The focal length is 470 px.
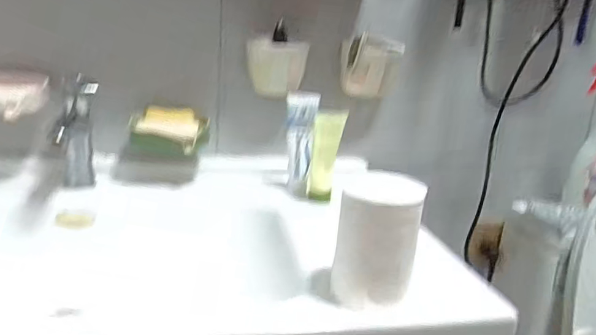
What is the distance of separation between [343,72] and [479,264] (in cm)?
56.8

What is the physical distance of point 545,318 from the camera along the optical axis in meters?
0.936

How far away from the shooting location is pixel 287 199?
0.805 meters

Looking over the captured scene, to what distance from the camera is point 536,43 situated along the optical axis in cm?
84.6

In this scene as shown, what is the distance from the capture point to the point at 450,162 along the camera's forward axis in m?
0.992

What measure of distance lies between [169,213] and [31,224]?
207mm

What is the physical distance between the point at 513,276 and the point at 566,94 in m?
0.397

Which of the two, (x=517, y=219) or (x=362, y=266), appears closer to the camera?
(x=362, y=266)

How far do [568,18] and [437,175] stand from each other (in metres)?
0.379

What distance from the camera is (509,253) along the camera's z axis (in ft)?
3.363

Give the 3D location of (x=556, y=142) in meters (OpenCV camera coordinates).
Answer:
(0.541, -0.053, 0.983)

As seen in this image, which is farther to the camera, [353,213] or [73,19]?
[73,19]

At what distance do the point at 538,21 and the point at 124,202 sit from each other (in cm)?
78.2

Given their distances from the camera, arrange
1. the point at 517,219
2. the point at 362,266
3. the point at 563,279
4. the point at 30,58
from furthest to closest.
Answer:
1. the point at 517,219
2. the point at 563,279
3. the point at 30,58
4. the point at 362,266

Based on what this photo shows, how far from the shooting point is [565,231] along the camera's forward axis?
2.982 feet

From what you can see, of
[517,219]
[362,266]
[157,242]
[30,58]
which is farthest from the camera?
[517,219]

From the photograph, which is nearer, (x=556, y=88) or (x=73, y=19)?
(x=73, y=19)

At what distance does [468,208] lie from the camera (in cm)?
97.5

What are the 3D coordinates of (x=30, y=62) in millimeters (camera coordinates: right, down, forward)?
(-465, -182, 819)

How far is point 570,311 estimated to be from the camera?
0.885m

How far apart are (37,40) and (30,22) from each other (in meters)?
0.032

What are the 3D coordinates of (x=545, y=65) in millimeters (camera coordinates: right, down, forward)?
(448, -184, 851)

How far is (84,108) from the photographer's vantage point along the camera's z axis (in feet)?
2.451
